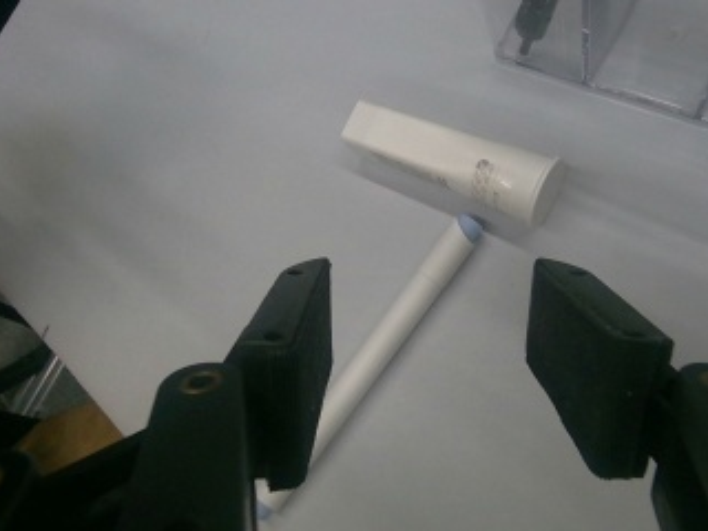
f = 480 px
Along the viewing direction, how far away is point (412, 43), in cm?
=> 22 cm.
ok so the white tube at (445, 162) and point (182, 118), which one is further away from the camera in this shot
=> Point (182, 118).
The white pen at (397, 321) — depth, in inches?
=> 7 in.
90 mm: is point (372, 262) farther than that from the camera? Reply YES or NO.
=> YES.
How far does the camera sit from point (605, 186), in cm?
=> 17 cm.
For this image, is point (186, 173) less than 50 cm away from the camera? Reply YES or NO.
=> YES.
